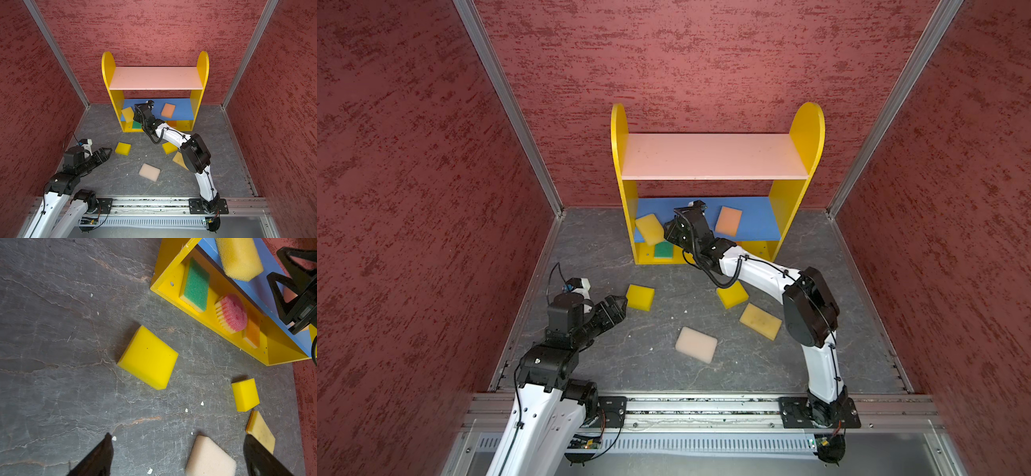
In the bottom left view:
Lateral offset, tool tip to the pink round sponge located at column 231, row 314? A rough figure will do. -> For the pink round sponge located at column 231, row 314: 0.15 m right.
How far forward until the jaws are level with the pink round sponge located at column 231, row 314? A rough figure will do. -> Close to 0.35 m.
